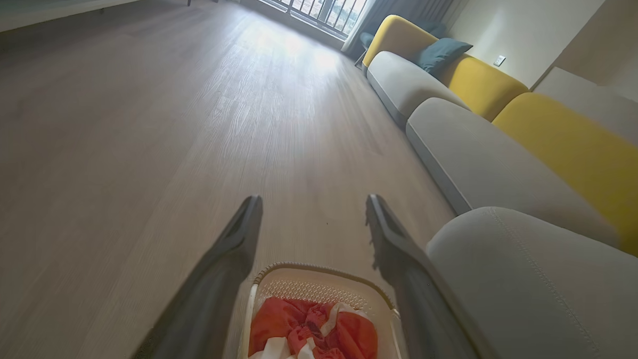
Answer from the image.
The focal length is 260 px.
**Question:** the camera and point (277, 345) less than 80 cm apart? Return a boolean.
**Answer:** True

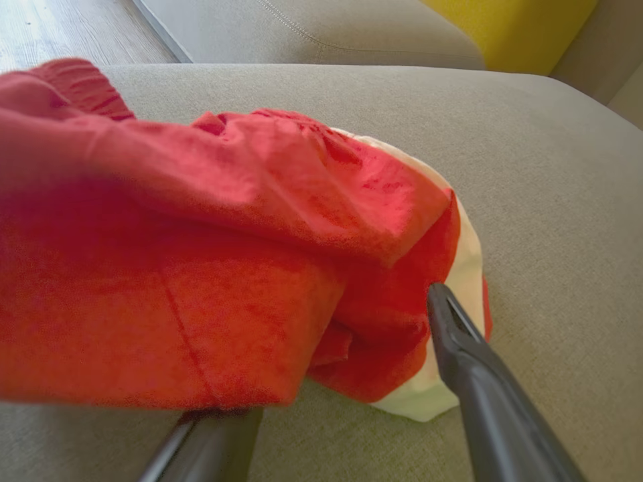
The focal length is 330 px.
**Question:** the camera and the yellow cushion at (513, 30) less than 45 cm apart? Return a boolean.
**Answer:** False

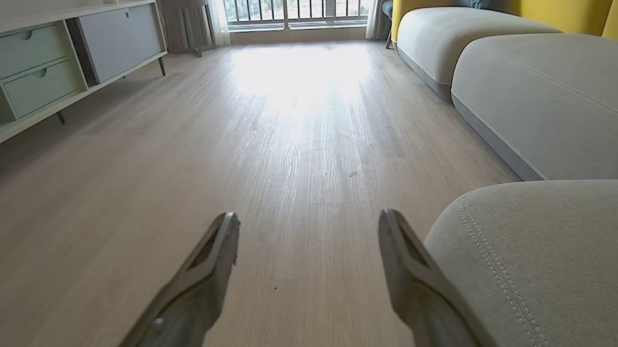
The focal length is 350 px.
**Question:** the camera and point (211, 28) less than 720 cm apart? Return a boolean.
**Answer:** True

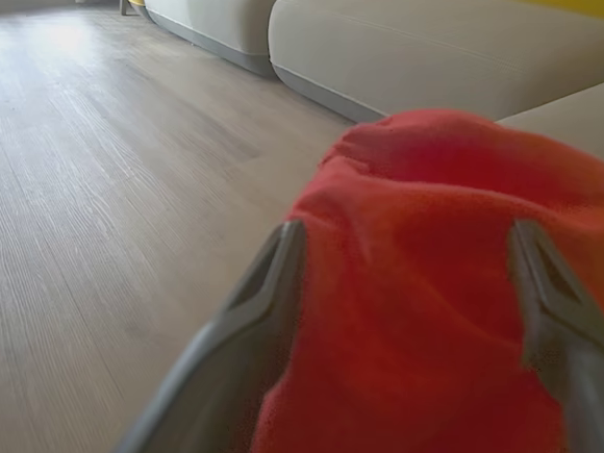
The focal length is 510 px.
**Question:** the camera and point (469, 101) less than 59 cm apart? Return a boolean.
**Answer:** False

